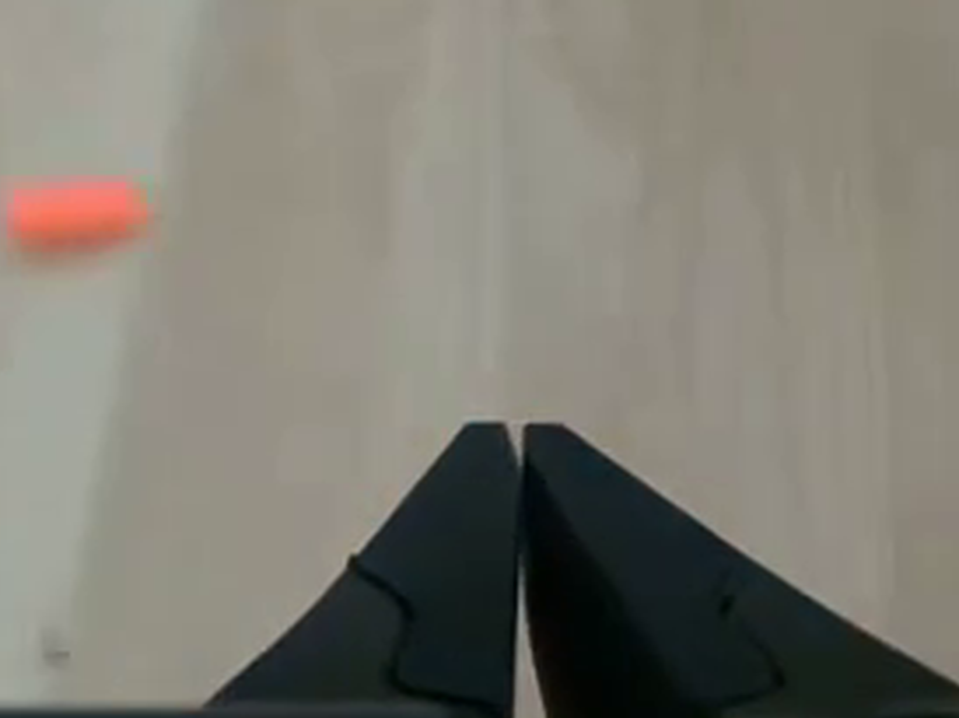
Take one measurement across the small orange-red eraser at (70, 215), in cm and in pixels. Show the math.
Physical size: about 2.7 cm
Edge pixels: (8, 215), (148, 215)
Size in pixels = 148 - 8 = 140 px
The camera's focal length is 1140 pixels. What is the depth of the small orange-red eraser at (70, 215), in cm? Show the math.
Depth = focal length * physical size / size in pixels = 1140 * 2.7 / 140 = 22.0 cm
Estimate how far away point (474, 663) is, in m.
0.062
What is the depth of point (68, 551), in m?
0.199
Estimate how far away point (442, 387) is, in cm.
20.9
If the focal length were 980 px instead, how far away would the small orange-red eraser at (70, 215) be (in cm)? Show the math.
Depth = focal length * physical size / size in pixels = 980 * 2.7 / 140 = 18.9 cm
